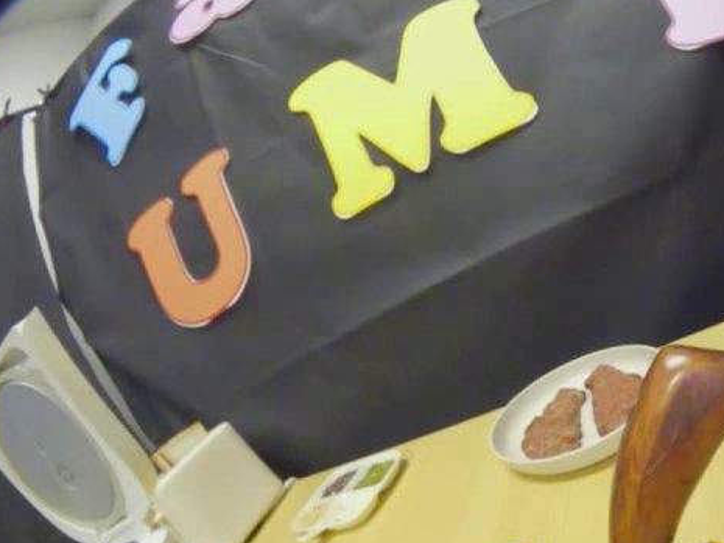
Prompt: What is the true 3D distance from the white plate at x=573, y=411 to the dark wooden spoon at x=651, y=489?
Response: 401 mm

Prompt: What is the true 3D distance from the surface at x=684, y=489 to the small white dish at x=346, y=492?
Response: 588 mm

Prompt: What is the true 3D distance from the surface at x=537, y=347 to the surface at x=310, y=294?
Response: 374 mm

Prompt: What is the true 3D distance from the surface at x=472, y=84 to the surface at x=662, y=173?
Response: 303 mm

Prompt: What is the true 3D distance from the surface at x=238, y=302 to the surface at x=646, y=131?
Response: 705 mm

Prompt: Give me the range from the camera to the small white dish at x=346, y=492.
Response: 601 mm

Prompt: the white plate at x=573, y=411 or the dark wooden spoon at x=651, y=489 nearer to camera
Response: the dark wooden spoon

